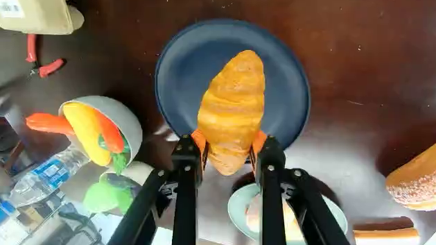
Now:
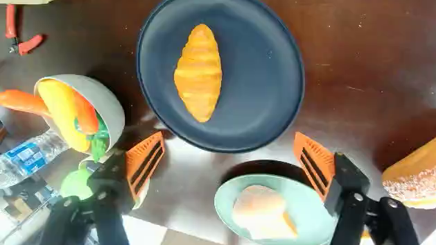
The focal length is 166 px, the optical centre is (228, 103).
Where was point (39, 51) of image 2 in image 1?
[59, 73]
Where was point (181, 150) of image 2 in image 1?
hidden
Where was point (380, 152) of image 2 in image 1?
[383, 158]
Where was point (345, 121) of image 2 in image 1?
[349, 132]
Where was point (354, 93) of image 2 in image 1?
[356, 107]
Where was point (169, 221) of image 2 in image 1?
hidden
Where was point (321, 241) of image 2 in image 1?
hidden
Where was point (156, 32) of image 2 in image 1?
[172, 58]
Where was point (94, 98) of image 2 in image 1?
[116, 118]
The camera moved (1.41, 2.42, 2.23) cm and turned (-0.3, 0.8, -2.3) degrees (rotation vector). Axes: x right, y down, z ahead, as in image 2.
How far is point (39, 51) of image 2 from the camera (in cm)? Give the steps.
Match in image 1: (59, 73)
Lens distortion: too large to triangulate
Depth ~ 32.4 cm
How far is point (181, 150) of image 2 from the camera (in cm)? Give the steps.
Match in image 1: hidden, so can't triangulate
Depth ~ 35.2 cm
